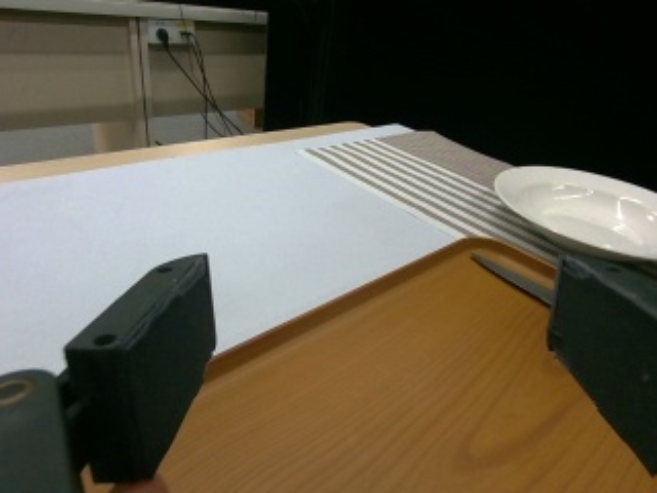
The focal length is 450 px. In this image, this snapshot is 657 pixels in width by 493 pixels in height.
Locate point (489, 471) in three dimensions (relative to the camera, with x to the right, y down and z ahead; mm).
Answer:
(78, 109, 212)

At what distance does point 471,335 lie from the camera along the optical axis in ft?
0.98

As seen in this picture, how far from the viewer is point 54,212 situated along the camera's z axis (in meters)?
0.39

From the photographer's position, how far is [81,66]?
153.9 centimetres

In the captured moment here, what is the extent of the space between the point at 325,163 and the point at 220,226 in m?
0.21

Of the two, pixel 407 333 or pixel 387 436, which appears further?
pixel 407 333

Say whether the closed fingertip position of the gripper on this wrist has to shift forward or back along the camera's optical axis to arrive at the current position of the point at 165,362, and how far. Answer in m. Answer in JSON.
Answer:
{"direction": "back", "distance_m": 0.037}

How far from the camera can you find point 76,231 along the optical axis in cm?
36.5

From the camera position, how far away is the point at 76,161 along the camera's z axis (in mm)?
506

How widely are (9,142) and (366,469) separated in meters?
1.77

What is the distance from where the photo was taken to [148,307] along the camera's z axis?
7.5cm

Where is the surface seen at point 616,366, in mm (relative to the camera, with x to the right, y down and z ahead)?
(52, 22, 78)

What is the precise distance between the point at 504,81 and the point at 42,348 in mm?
930

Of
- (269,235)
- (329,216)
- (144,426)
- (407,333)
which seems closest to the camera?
(144,426)

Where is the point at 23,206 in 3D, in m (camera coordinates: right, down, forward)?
(-0.260, -0.034, 0.389)

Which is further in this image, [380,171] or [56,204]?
[380,171]

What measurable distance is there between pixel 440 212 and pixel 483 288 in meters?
0.14

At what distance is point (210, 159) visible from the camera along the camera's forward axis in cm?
53.1

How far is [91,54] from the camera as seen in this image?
60.76 inches

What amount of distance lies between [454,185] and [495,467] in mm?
386

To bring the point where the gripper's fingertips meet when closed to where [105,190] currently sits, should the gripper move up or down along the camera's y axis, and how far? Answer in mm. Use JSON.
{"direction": "up", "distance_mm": 61}

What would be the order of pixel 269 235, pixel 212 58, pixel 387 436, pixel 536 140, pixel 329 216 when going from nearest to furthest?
pixel 387 436
pixel 269 235
pixel 329 216
pixel 536 140
pixel 212 58

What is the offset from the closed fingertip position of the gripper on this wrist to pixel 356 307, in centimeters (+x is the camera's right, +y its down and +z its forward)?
(0.5, 3.5, 19.8)

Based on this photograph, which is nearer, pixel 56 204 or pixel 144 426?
pixel 144 426

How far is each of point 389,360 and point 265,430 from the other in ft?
0.29

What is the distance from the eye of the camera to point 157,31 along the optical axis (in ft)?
5.44

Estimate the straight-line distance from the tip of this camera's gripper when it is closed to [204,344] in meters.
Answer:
0.05
